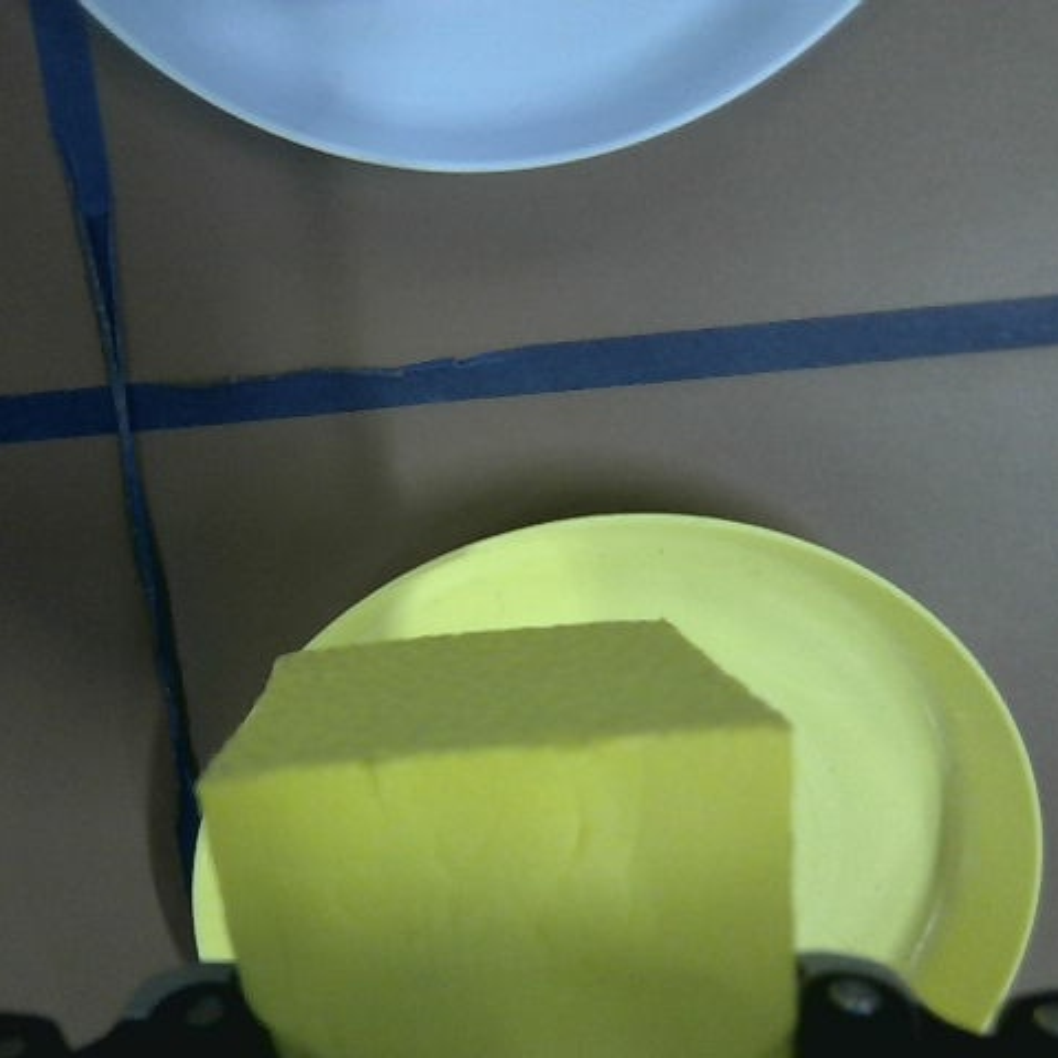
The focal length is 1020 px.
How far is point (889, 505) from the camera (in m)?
0.232
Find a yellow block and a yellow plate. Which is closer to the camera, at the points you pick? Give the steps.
Yellow block: at (497, 843), depth ≈ 10.6 cm
Yellow plate: at (918, 847), depth ≈ 25.5 cm
Comparison: 10.6 < 25.5
Closer: yellow block
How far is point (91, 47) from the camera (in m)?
0.203
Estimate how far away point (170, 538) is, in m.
0.232
